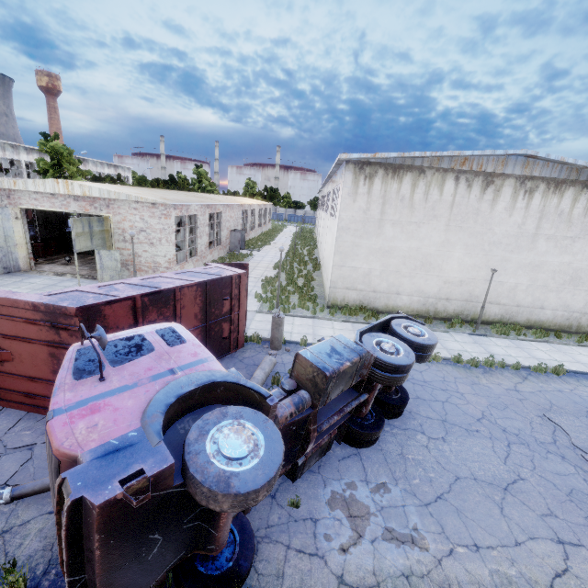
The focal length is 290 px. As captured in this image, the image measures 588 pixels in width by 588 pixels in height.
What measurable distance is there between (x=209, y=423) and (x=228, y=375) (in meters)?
0.84

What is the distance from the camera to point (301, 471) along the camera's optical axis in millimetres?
6340

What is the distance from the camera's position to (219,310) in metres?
10.1

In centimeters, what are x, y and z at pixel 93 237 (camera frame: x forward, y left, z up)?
(1642, 1121, 316)

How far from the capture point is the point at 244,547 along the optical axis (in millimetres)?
4793

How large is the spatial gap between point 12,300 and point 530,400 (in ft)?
49.8

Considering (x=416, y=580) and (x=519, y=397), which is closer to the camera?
(x=416, y=580)

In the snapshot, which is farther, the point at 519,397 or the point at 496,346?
the point at 496,346

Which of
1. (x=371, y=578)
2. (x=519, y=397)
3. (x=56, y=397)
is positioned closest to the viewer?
(x=56, y=397)

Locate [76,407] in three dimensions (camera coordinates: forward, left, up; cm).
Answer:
(365, 270, -141)

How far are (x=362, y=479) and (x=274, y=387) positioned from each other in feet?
12.5

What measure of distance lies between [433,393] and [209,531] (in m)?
8.16

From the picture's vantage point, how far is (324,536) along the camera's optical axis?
5348 mm

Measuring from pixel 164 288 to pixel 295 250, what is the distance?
26601mm

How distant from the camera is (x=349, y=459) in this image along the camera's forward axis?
23.0ft

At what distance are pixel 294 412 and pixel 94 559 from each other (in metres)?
2.96

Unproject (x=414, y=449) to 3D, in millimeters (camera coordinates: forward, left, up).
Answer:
(7492, -3079, -3969)

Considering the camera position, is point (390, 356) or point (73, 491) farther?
point (390, 356)

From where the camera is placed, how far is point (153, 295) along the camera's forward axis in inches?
311

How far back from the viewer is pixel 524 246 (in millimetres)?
15500

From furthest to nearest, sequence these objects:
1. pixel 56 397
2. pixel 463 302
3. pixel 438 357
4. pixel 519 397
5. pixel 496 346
pixel 463 302, pixel 496 346, pixel 438 357, pixel 519 397, pixel 56 397

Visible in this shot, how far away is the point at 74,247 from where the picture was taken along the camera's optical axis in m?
15.3

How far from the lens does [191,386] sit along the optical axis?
429 cm
